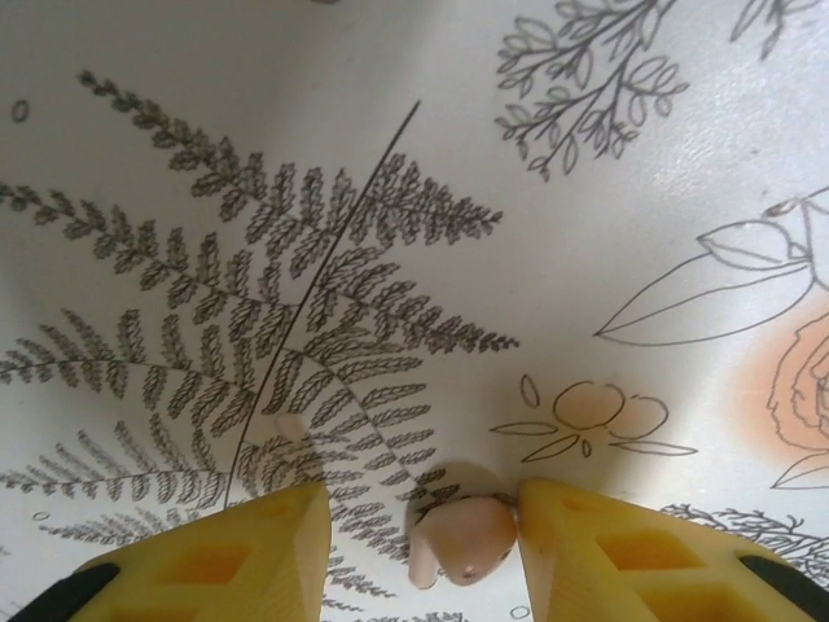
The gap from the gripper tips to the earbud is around 0.01 m.
